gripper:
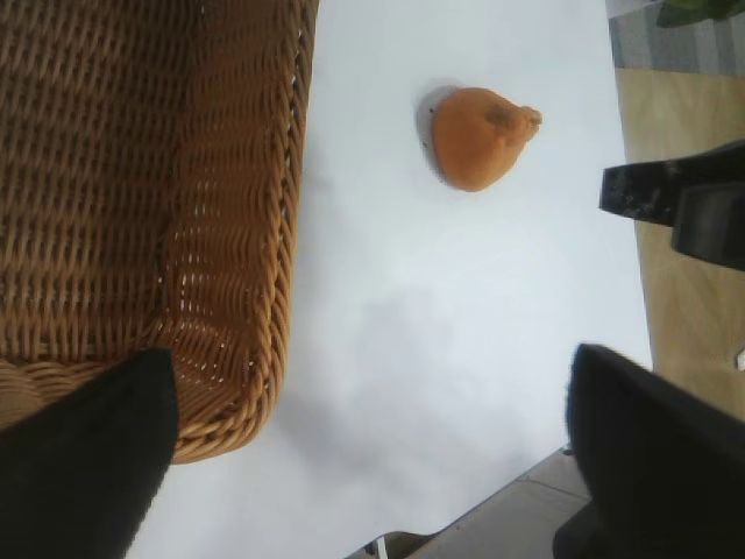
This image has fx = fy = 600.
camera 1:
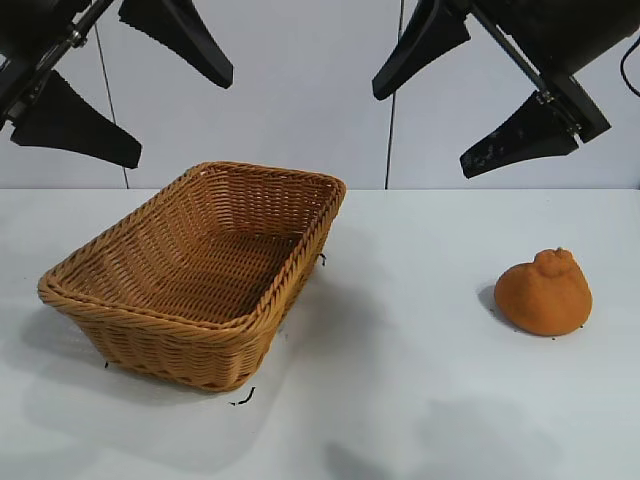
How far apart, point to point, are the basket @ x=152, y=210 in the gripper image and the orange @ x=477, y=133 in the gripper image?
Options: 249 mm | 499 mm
249 mm
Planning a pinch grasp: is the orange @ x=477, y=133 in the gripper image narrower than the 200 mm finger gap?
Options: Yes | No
Yes
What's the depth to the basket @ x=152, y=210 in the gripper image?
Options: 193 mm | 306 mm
306 mm
